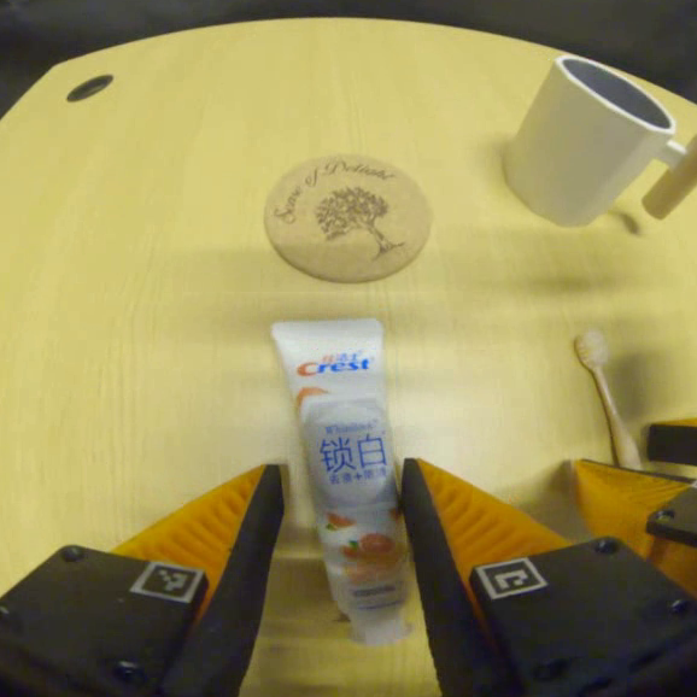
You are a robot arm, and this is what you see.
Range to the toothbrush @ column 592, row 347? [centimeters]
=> 17.3 centimeters
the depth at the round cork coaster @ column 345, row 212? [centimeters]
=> 19.7 centimeters
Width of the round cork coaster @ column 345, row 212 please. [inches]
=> 3.5 inches
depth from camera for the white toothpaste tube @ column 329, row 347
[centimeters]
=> 15.8 centimeters
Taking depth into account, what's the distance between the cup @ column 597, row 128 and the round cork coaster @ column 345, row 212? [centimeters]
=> 14.6 centimeters
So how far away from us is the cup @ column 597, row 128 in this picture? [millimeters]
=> 139 millimeters
